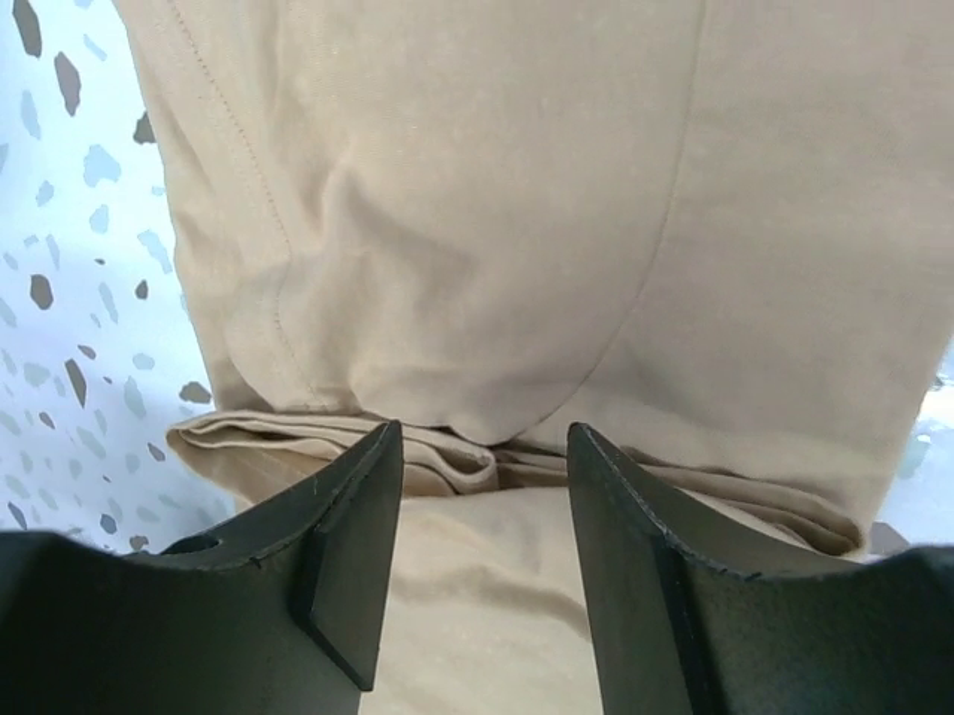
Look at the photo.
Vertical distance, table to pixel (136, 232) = 0.0 cm.
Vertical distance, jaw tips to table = 4.3 cm.
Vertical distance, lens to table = 16.3 cm.
